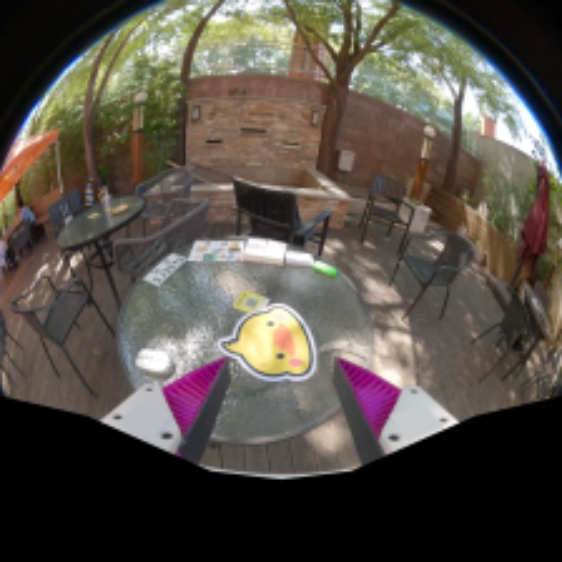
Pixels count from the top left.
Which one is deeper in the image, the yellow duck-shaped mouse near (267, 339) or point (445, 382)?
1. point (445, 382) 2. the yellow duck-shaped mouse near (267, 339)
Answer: 1.
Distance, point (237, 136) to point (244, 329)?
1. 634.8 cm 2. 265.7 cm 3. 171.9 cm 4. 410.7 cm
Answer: 4.
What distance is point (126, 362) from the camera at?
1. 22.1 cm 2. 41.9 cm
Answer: 2.
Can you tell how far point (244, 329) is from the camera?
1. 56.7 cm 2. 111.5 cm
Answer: 1.
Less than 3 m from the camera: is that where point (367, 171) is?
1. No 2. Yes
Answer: 1.
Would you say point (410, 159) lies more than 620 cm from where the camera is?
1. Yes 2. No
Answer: 2.
